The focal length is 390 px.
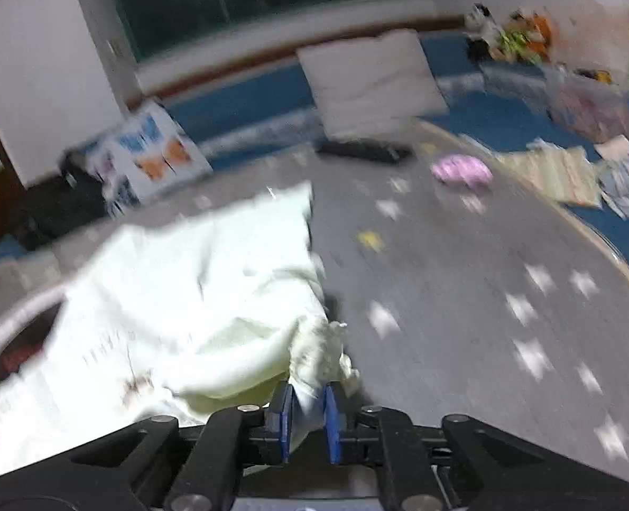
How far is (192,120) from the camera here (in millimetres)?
1802

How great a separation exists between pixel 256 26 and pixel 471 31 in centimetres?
134.1

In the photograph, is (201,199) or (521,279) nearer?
(521,279)

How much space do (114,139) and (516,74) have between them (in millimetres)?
1894

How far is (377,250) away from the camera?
1.139 ft

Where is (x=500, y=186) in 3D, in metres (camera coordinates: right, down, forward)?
(0.203, -0.079, 0.390)

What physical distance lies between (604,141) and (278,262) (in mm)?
1291

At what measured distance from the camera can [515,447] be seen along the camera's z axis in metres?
0.068

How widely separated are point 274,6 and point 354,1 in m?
0.542

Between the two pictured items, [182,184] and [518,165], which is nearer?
[518,165]

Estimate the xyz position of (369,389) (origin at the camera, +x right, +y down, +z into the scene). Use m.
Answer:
(0.034, 0.081, 0.226)

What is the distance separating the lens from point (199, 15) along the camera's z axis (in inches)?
88.54

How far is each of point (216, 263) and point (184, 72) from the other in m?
2.416

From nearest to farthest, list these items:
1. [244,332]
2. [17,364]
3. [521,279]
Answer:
[244,332]
[521,279]
[17,364]

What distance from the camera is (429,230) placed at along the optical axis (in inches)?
13.87

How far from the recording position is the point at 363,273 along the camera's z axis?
32.4cm

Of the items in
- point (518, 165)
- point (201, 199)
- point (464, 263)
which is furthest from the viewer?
point (518, 165)

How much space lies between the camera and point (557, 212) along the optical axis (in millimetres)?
328

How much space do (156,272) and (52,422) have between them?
0.191 meters

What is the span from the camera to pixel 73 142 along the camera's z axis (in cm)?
186.9

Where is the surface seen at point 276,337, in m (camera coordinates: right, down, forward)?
(-0.017, 0.036, 0.166)

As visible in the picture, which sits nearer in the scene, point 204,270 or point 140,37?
point 204,270

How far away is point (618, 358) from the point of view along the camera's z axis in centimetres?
18.7
